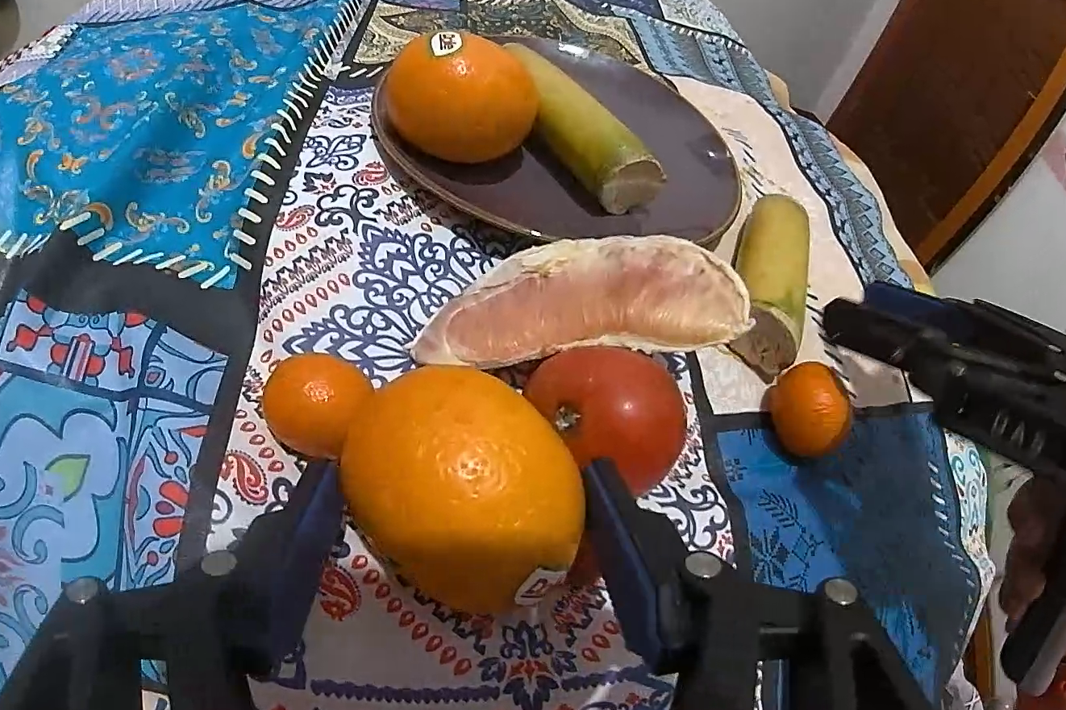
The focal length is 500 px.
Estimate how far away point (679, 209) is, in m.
0.217
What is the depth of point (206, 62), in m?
0.216
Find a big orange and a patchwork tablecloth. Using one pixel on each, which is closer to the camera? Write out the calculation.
Big orange: at (462, 520), depth ≈ 9.2 cm
Patchwork tablecloth: at (123, 144), depth ≈ 17.1 cm
Depths: 9.2 < 17.1
Closer to the camera: big orange
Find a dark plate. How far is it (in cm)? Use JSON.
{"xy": [687, 144], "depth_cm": 24.7}
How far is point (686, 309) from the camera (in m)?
0.132
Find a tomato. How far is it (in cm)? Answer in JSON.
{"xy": [612, 411], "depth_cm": 12.3}
